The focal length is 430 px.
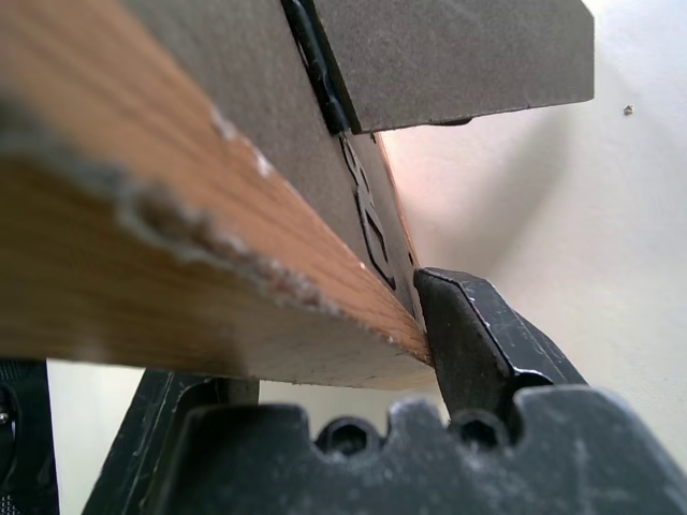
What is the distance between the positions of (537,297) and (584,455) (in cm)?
10.2

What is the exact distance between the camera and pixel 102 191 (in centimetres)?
2.8

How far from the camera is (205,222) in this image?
33 millimetres

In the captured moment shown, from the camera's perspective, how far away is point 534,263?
144 millimetres

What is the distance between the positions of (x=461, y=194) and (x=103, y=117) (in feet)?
0.482

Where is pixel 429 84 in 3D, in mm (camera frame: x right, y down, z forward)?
(18, -34, 83)

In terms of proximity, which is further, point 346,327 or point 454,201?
point 454,201

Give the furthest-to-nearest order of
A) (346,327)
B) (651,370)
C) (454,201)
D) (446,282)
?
(454,201)
(651,370)
(446,282)
(346,327)

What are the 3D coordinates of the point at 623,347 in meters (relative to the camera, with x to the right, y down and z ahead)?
(0.086, 0.027, 0.126)

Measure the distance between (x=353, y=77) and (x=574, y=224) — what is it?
10.4 cm

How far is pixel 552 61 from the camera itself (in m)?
0.113

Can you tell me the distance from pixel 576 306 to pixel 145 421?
128 mm

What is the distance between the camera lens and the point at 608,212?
137 millimetres

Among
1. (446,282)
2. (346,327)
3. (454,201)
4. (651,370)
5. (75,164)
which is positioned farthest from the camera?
(454,201)

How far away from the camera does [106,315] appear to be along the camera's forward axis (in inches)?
1.47

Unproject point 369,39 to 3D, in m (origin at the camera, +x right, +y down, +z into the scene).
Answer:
(0.006, -0.039, 0.075)

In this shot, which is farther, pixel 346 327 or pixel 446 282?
pixel 446 282

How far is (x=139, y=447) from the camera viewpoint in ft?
0.192

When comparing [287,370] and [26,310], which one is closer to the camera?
[26,310]

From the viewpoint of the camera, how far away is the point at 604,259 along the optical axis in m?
0.134

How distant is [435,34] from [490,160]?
84 millimetres

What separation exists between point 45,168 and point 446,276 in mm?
73

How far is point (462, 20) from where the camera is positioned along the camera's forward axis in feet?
0.282
